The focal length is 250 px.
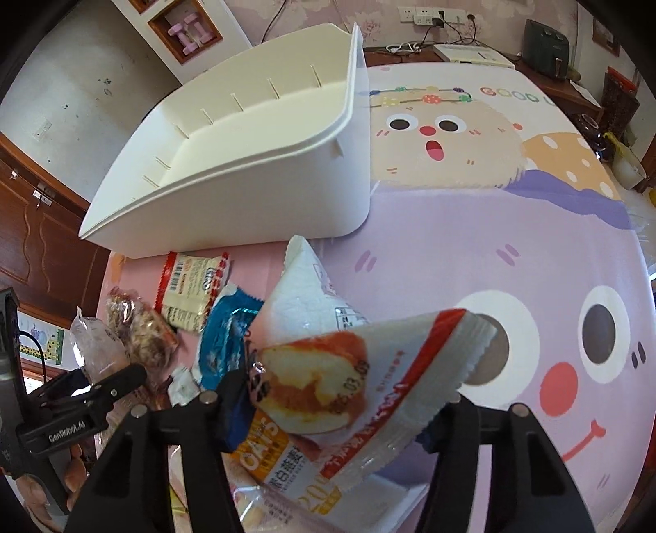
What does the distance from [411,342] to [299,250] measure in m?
0.072

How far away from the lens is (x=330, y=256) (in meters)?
0.162

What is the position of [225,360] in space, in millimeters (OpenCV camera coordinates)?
(-60, 45, 134)

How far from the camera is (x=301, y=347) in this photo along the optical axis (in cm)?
7.3

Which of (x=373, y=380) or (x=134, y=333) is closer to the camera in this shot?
(x=373, y=380)

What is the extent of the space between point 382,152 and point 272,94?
0.198 m

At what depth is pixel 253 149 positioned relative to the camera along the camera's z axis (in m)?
0.231

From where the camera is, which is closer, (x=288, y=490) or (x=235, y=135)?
(x=288, y=490)

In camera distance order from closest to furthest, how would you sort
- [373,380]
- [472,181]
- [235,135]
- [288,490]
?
[373,380] → [288,490] → [472,181] → [235,135]

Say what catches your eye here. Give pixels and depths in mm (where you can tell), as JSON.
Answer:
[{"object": "blue wrapper", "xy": [223, 340], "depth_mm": 137}, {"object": "cake-roll packet", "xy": [369, 376], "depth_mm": 65}, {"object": "red-edged cracker pack", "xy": [192, 287], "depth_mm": 173}, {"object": "white pillow bag", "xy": [303, 295]}, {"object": "cartoon-printed table", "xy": [492, 254], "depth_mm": 129}, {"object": "bin", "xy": [245, 204], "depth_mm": 123}]

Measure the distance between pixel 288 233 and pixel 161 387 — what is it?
0.156 meters

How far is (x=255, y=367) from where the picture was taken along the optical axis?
79 millimetres

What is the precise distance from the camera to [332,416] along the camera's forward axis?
0.069m

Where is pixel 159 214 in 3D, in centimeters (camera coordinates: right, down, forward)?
(-11.0, -4.4, 13.2)

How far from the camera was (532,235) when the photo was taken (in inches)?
4.84

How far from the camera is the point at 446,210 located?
5.81 inches

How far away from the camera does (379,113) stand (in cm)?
19.8

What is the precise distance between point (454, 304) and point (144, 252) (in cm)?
28.1
